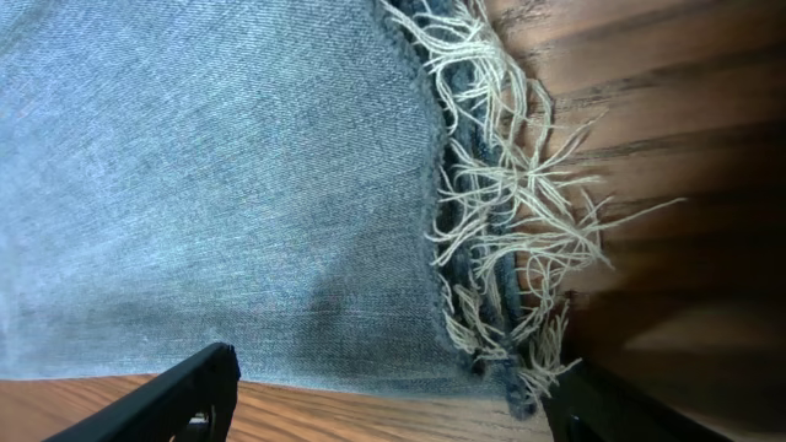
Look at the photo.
how should u move the fingers to reach the grey garment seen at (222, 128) (side, height, depth) -> left 0.049 m, up 0.047 m and forward 0.045 m
